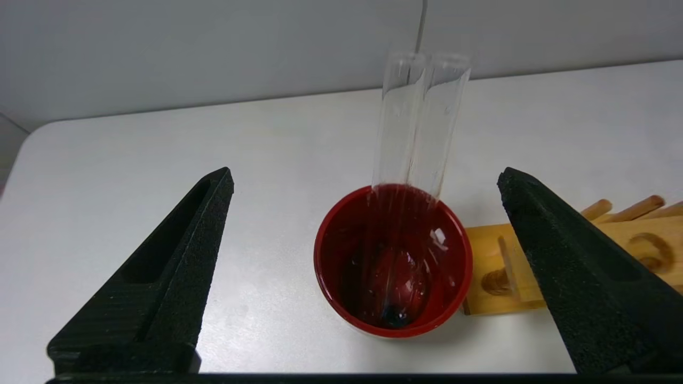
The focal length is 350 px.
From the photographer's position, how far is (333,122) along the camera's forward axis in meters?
0.342

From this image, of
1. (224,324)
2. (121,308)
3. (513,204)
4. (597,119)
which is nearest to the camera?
(121,308)

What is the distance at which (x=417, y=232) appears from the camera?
0.224m

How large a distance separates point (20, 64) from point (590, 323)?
425 mm

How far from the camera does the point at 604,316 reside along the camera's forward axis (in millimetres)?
72

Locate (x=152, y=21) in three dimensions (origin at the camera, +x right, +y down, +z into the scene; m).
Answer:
(-0.148, -0.133, 0.271)

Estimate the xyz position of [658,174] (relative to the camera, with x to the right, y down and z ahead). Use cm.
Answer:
(27.7, -1.3, 29.5)

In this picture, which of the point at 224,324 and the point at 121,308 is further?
the point at 224,324

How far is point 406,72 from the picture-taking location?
0.332m

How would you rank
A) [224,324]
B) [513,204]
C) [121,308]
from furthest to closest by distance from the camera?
[224,324] → [513,204] → [121,308]

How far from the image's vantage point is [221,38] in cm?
29.0

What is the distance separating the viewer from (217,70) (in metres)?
0.321

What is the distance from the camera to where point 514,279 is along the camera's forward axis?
179 millimetres

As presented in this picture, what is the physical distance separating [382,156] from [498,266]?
0.135 meters

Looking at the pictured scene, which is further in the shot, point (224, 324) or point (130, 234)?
point (130, 234)

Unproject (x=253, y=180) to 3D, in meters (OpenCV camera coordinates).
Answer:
(-0.078, -0.008, 0.317)

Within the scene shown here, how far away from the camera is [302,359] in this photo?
0.247 meters

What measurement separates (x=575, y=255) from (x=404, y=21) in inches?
10.19

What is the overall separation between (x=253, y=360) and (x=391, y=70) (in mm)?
274

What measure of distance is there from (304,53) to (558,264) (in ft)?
0.914

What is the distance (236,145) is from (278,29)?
0.115 meters

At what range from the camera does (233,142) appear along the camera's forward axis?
13.35 inches

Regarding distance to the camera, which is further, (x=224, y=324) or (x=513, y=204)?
(x=224, y=324)
